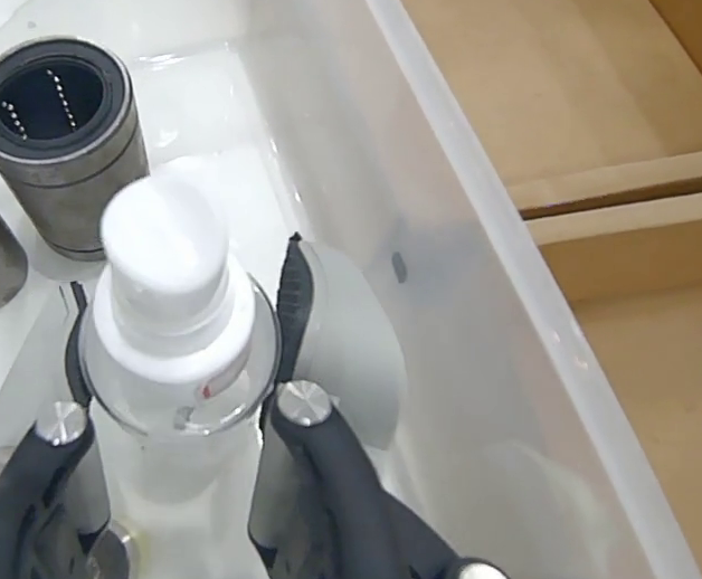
1. How far away does the white cap located at (164, 231) sit from the point where this was shot (mm)?
72
2. Relative to the camera, is the point at (445, 184) nearer than the point at (335, 547)? Reply YES or NO.
NO
3. Please estimate how far the point at (538, 385) lies from the dark linear bearing located at (60, 141). (in mm)
136
4. Roughly how far is the point at (445, 184) from the white cap located at (164, 231) in the actual scene (mm)?
80
